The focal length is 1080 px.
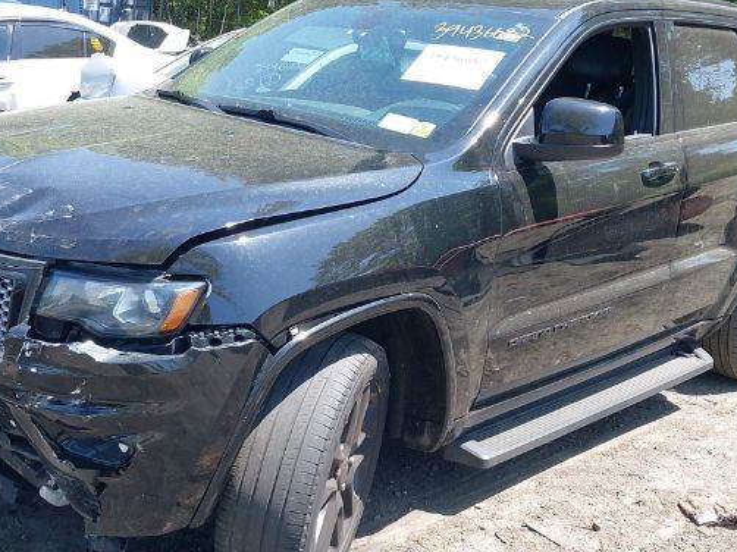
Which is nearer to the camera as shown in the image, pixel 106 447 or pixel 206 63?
pixel 106 447

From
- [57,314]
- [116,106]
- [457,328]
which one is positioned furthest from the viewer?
[116,106]

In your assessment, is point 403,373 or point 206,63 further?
point 206,63

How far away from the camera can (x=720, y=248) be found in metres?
5.03

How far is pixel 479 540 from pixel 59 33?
8071 mm

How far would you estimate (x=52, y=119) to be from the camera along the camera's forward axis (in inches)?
157

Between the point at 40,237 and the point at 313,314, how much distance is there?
794mm

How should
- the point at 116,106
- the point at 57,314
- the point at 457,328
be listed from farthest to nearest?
the point at 116,106 → the point at 457,328 → the point at 57,314

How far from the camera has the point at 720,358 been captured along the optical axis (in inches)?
226

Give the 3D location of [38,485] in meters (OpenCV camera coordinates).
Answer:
(-0.93, 0.59, 3.02)

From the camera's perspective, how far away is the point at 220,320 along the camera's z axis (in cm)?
291

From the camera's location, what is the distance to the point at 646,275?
4536mm

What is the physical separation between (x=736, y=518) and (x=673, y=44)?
1.99 m

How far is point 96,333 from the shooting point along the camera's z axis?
112 inches

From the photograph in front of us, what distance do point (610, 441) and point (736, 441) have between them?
625 millimetres

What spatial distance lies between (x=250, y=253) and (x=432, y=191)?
785mm

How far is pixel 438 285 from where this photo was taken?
3.49 meters

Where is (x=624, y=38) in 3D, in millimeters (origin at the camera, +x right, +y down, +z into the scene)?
(1101, -1021, 4711)

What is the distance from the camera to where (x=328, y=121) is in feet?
13.0

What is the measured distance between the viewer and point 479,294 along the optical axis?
366 centimetres

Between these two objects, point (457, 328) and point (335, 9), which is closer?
point (457, 328)

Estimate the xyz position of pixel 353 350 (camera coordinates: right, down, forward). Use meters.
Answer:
(-0.05, 0.23, 3.30)

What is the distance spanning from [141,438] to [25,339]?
0.41m
